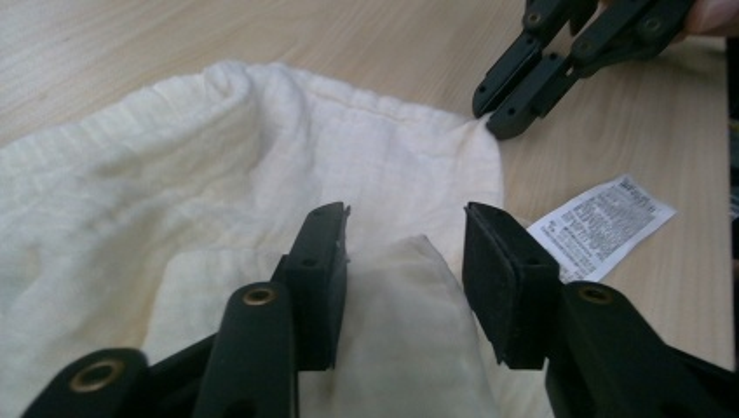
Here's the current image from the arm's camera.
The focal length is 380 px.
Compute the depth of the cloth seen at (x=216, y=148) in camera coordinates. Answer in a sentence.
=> The cloth seen at (x=216, y=148) is at a depth of 156 mm.
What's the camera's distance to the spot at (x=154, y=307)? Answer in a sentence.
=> The range from the camera to the spot at (x=154, y=307) is 102 mm.
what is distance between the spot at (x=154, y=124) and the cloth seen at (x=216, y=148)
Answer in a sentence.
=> distance from the spot at (x=154, y=124) to the cloth seen at (x=216, y=148) is roughly 29 mm
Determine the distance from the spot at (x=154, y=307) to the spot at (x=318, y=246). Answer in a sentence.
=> The direct distance between the spot at (x=154, y=307) and the spot at (x=318, y=246) works out to 54 mm.
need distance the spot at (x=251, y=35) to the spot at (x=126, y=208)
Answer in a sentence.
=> In the real scene, the spot at (x=251, y=35) and the spot at (x=126, y=208) are separated by 113 mm, point to point.
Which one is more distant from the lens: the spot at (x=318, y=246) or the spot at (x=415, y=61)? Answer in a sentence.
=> Between the spot at (x=318, y=246) and the spot at (x=415, y=61), the one lying at greater depth is the spot at (x=415, y=61).
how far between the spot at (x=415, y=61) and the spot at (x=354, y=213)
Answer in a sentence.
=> A string stretched from the spot at (x=415, y=61) to the spot at (x=354, y=213) would measure 104 mm.
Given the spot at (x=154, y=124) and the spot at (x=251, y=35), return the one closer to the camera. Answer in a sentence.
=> Between the spot at (x=154, y=124) and the spot at (x=251, y=35), the lens is nearest to the spot at (x=154, y=124).
